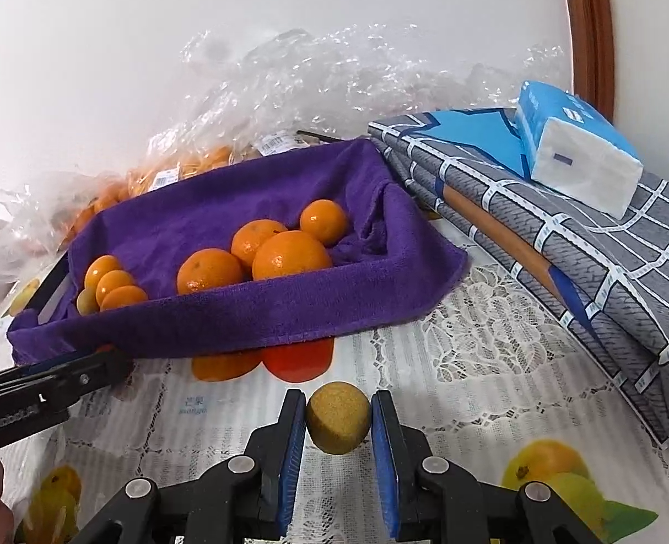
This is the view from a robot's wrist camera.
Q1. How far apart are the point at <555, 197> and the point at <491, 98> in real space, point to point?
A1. 26.9 centimetres

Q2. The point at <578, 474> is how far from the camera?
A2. 9.0 centimetres

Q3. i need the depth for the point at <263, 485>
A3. 6.9 centimetres

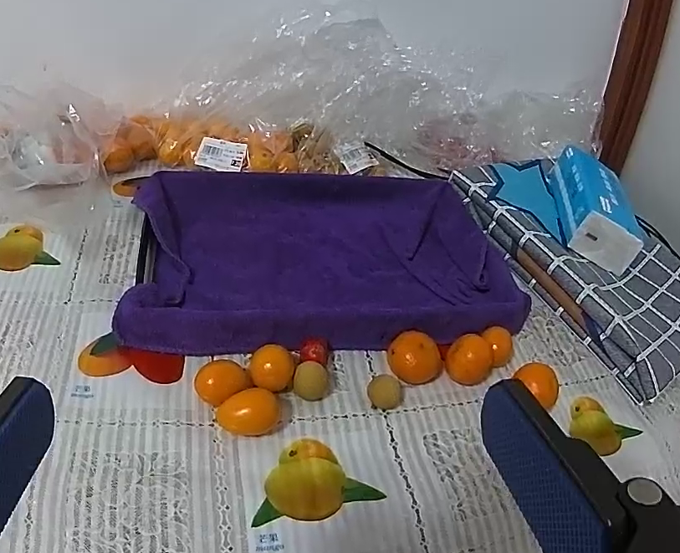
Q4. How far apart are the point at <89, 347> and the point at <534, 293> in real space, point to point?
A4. 42.3 centimetres

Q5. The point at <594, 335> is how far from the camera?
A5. 44.7 centimetres

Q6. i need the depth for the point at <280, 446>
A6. 33.6 centimetres

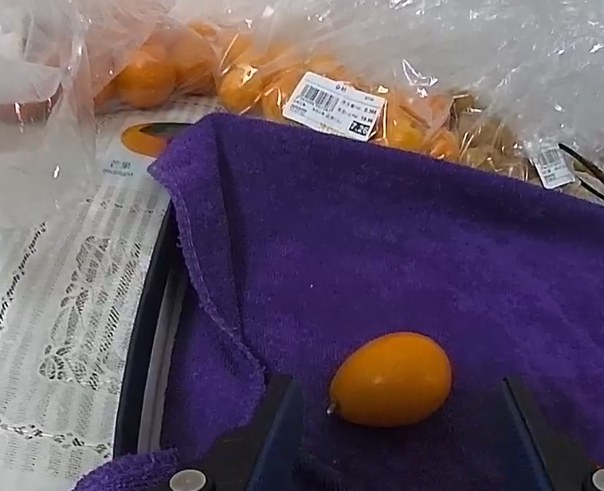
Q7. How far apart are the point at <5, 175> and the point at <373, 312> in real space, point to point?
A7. 19.5 centimetres

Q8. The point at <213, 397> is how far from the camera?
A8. 15.3 centimetres

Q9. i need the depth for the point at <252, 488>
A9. 7.7 centimetres

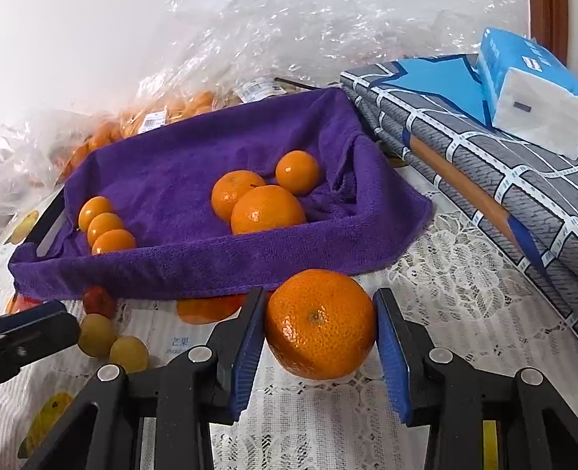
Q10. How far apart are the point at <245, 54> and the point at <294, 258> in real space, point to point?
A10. 34.1 centimetres

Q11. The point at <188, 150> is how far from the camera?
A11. 33.0 centimetres

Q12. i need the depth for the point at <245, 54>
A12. 37.4 centimetres

